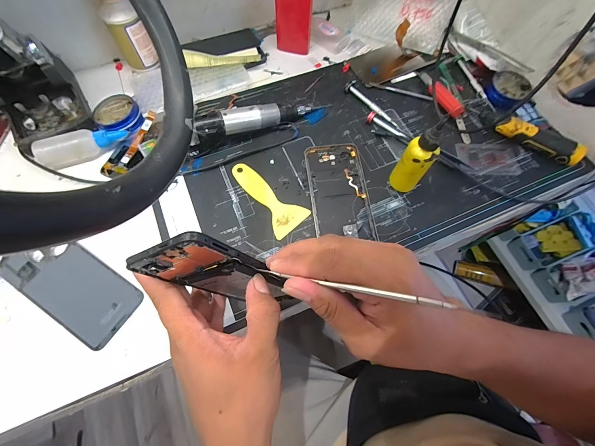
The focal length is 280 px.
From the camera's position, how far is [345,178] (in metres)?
0.39

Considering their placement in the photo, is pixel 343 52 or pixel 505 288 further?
pixel 505 288

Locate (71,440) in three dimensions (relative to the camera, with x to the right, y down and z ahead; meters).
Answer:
(-0.716, 0.686, 0.885)

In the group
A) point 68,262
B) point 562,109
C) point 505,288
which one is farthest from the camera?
point 505,288

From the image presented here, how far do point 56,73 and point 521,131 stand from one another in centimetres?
64.3

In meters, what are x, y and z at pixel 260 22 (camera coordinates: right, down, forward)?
(-0.065, -0.355, 0.495)

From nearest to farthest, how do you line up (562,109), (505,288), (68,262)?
1. (68,262)
2. (562,109)
3. (505,288)

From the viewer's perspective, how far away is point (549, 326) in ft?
2.56

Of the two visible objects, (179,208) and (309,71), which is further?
(309,71)

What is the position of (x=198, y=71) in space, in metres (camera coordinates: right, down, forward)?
(-0.154, -0.237, 0.439)

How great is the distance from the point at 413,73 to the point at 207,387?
1.680ft

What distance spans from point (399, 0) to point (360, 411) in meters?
0.63

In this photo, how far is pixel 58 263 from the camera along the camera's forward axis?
33.5 centimetres

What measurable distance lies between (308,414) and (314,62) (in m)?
0.57

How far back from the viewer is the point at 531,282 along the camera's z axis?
31.73 inches

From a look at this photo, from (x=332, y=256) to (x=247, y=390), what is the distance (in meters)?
0.11

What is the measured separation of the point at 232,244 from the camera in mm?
353

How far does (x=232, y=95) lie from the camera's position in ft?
1.42

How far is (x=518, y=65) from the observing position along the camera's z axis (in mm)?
425

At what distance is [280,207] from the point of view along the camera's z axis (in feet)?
1.21

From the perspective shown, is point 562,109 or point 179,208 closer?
point 179,208

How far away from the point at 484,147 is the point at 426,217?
0.15 metres

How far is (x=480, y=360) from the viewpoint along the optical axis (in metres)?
0.20
